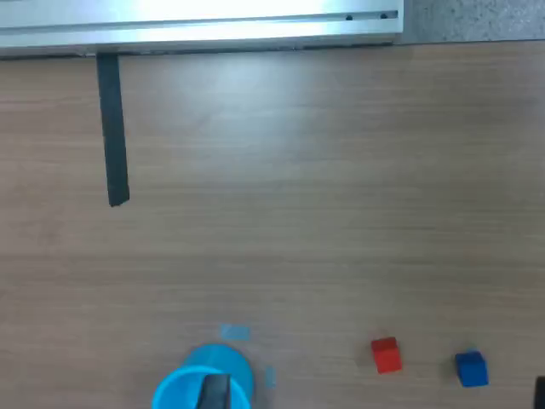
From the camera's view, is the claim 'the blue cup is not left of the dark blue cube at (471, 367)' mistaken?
yes
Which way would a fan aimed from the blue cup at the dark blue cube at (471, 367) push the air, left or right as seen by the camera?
right
